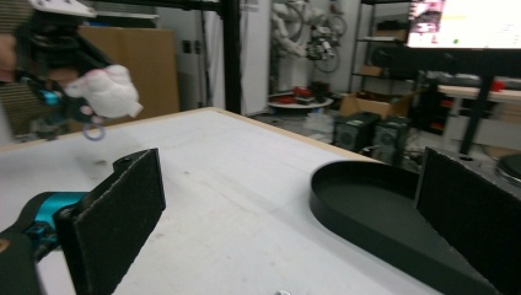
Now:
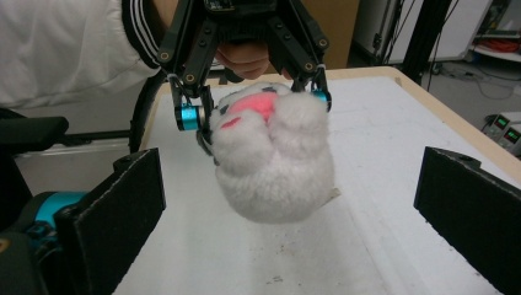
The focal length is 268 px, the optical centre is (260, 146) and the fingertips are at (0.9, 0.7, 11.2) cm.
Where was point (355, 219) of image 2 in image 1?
[210, 184]
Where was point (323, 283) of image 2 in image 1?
[198, 223]
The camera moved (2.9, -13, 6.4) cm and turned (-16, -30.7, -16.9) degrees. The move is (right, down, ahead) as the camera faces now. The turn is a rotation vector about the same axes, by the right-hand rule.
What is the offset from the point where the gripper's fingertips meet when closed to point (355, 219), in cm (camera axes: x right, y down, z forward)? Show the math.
Match in image 1: (210, 184)
Lens distortion: small
Corrected for the turn = (210, 184) rotated by (16, 30.7, 16.9) degrees = (359, 113)
Parallax in y = 113 - 219 = -106 px
Pixels from centre = 113 - 146 = -33 px
Depth = (focal length × move down - pixels from centre × move ahead) / parallax = (268 × (-13) - (-33) × 6.4) / (-106) = (-3484 - (-211.2)) / (-106) = -3272.8 / (-106) = 30.9 cm
Right of the camera = (x - centre x) × depth / focal length = (355 - 260) × 30.9 / 268 = 11.0 cm
Down from the camera = (y - centre y) × depth / focal length = (219 - 146) × 30.9 / 268 = 8.4 cm
Offset = (right, down, depth) - fingertips = (11.0, 8.4, 30.9) - (0.9, 0.7, 11.2) = (10.1, 7.7, 19.7) cm
Between the fingers? no
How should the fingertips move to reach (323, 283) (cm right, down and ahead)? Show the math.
Match in image 1: (198, 223)
Lens distortion: small
Corrected for the turn = (198, 223) rotated by (16, 30.7, 16.9) degrees = (335, 147)
Parallax in y = 147 - 283 = -136 px
Pixels from centre = 147 - 146 = 1 px
Depth = (focal length × move down - pixels from centre × move ahead) / parallax = (268 × (-13) - 1 × 6.4) / (-136) = (-3484 - 6.4) / (-136) = -3490.4 / (-136) = 25.7 cm
Right of the camera = (x - centre x) × depth / focal length = (323 - 260) × 25.7 / 268 = 6.0 cm
Down from the camera = (y - centre y) × depth / focal length = (283 - 146) × 25.7 / 268 = 13.1 cm
Offset = (right, down, depth) - fingertips = (6.0, 13.1, 25.7) - (0.9, 0.7, 11.2) = (5.1, 12.4, 14.5) cm
Between the fingers? no
